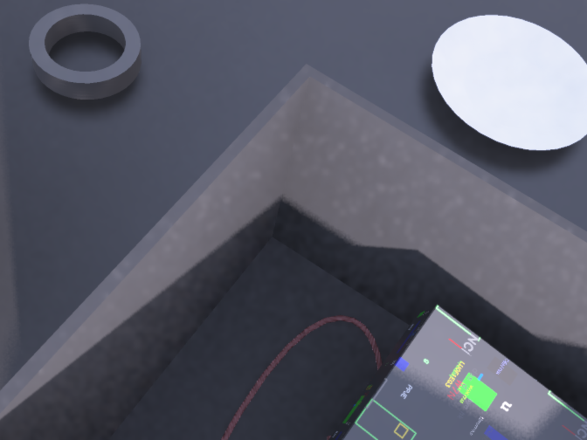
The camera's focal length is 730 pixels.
Operator: Identify the one closer to the camera: the spot at pixel column 559, row 414 or the plate seen at column 515, row 82.
Robot: Looks like the spot at pixel column 559, row 414.
Operator: How much distance separates the camera from the spot at pixel column 100, row 367? Report lengths in centimeters.
Robot: Close to 44.3 centimeters.
Operator: In this photo, does the spot at pixel column 167, row 267 lie less than 110 centimeters from the point the shot was taken from?
Robot: yes
Operator: how far away is the spot at pixel column 97, row 51 from the camera in this shot
Report lengths in centimeters.
Robot: That's 75.3 centimeters.
Operator: Work out whether the spot at pixel column 291, row 222 or the spot at pixel column 417, row 85 is the more distant one.
Robot: Probably the spot at pixel column 417, row 85.
Operator: Report the point-to-point distance between the spot at pixel column 559, row 414 and the plate seen at column 515, row 82. Report lengths in centimeters.
Robot: Around 43.4 centimeters, point to point.
Operator: What's the depth of the spot at pixel column 473, row 344 in this frame? Report lengths in centimeters.
Robot: The depth is 50.1 centimeters.
Operator: How far is the spot at pixel column 291, row 222 to the spot at pixel column 167, row 267? Report lengths in centimeters.
Robot: They're about 20.0 centimeters apart.
